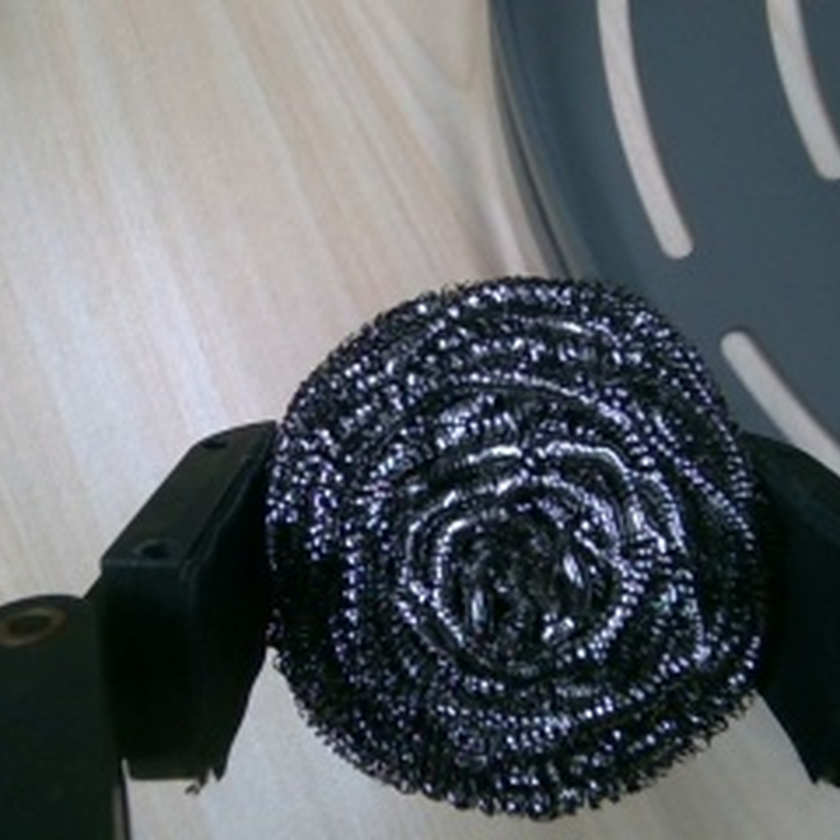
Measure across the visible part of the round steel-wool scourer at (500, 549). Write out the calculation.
Physical size ~ 4.4 cm
Endpoints: (271, 549), (757, 549)
Size in pixels = 757 - 271 = 486 px
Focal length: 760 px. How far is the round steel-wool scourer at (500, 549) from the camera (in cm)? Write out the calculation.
Distance from the camera = focal length * physical size / size in pixels = 760 * 4.4 / 486 = 6.9 cm
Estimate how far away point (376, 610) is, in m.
0.065
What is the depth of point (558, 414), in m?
0.065
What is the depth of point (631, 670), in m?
0.063
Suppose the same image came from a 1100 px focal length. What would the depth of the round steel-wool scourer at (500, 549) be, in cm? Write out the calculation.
Distance from the camera = focal length * physical size / size in pixels = 1100 * 4.4 / 486 = 10.0 cm
